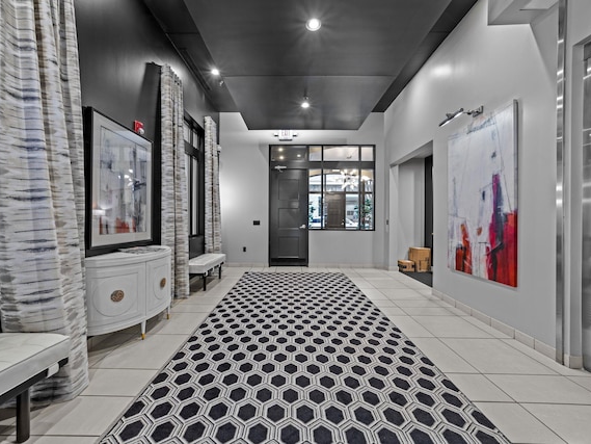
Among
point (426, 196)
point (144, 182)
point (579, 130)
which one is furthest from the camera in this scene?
point (426, 196)

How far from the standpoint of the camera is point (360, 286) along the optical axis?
5.16 metres

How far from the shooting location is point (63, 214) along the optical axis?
74.1 inches

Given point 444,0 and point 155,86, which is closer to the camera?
point 444,0

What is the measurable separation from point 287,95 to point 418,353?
172 inches

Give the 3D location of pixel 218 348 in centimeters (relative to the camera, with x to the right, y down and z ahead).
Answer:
(-70, 116, 259)

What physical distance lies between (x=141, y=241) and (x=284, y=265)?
4.25 m

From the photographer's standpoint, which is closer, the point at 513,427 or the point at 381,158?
the point at 513,427

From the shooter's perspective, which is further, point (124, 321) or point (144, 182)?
point (144, 182)

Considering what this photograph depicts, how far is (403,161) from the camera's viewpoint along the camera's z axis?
608cm

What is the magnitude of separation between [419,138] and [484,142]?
1.88m

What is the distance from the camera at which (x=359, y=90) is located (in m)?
4.84

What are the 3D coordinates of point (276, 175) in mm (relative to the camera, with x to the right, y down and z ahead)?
(-485, -1184, 7251)

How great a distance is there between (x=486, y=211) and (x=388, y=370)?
2.15m

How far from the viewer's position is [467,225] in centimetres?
359

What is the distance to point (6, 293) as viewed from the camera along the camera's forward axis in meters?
1.68

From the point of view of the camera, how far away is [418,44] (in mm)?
3529

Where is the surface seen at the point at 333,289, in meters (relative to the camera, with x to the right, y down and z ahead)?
(0.64, 1.15, 4.89)

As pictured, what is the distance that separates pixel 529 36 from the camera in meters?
2.73

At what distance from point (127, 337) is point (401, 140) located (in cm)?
566

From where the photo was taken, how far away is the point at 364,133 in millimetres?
7212

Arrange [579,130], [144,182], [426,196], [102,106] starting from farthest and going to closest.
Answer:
[426,196], [144,182], [102,106], [579,130]

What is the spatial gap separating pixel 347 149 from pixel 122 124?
5.38 meters
